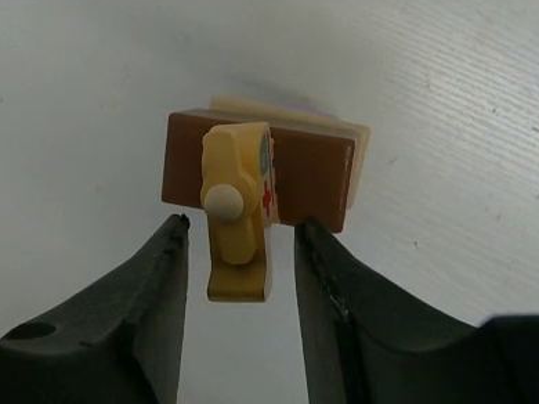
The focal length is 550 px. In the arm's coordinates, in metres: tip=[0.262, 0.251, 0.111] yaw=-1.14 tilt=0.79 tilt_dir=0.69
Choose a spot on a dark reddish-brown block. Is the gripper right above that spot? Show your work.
Dark reddish-brown block: at (314, 158)
Going straight down, the gripper lands at: (241, 227)
Error right in the image ≈ 0.016 m
Error up in the image ≈ 0.017 m
Image right, in the arm's axes = (cos(yaw), sin(yaw)) = (cos(-1.14), sin(-1.14)) = (0.418, -0.909)
Image up, in the arm's axes = (-sin(yaw), cos(yaw)) = (0.909, 0.418)
Move = error right × image right + error up × image up = 0.016 × (0.418, -0.909) + 0.017 × (0.909, 0.418) = (0.022, -0.007) m
Goal = tip + move = (0.262, 0.251) + (0.022, -0.007) = (0.284, 0.244) m
Length of the move = √(0.022² + (-0.007)²) = 0.023 m
Lined up (within 0.02 m)? 0.023 ≥ 0.02, so no
